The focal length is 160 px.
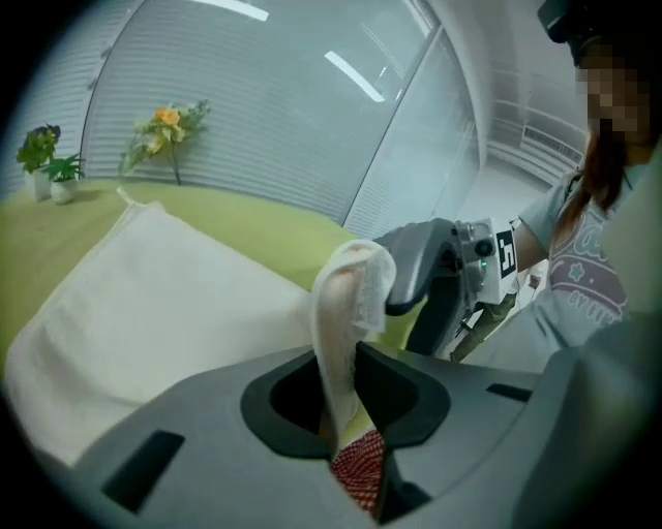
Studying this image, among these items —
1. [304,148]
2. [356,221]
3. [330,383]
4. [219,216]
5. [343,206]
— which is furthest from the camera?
[356,221]

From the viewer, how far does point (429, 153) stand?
2.799 ft

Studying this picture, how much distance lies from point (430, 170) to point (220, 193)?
4.343 feet

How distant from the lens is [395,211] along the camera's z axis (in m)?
1.002

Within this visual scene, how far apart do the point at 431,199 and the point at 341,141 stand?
110.4cm

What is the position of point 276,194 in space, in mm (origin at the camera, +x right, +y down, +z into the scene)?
(-218, -262, 534)

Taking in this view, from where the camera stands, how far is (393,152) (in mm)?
691

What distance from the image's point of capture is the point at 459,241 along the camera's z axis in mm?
132

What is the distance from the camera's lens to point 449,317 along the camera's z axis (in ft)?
0.398

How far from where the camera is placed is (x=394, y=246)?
0.414ft

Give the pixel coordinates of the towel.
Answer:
[144, 301]

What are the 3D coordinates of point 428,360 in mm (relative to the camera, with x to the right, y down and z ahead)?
(53, 54, 72)

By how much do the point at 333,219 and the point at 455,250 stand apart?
2.214ft

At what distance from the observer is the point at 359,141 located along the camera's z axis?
568 mm

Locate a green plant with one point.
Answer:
(40, 155)

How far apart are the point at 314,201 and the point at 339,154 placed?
8.95 inches

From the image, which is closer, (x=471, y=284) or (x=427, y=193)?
(x=471, y=284)

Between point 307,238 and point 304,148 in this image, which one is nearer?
point 307,238

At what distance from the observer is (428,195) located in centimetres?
115.4
